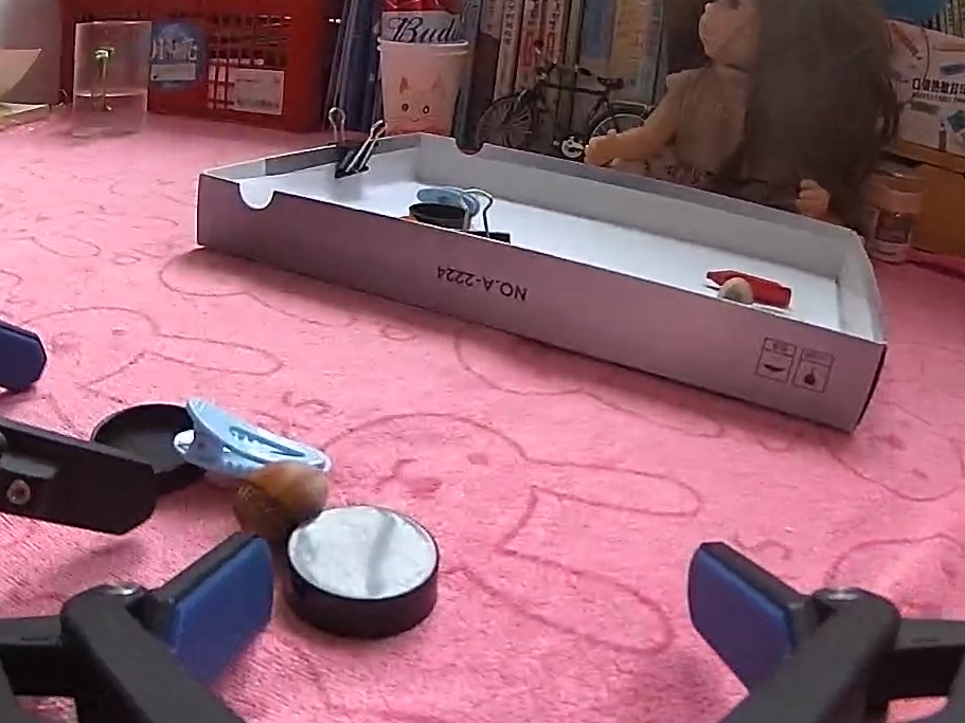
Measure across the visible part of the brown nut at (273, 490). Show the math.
Real size ≈ 1.6 cm
Opposite edges: (257, 470), (300, 524)
Apparent size = √((300 − 257)² + (524 − 470)²) = 69 px
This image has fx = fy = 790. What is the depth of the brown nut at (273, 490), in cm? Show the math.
Depth = focal length × real size ÷ apparent size = 790 × 1.6 ÷ 69 = 18.3 cm
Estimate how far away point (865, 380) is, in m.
0.26
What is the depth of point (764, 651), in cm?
10.6
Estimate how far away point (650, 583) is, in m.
0.18
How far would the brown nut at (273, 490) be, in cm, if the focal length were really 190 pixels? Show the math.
Depth = focal length × real size ÷ apparent size = 190 × 1.6 ÷ 69 = 4.4 cm
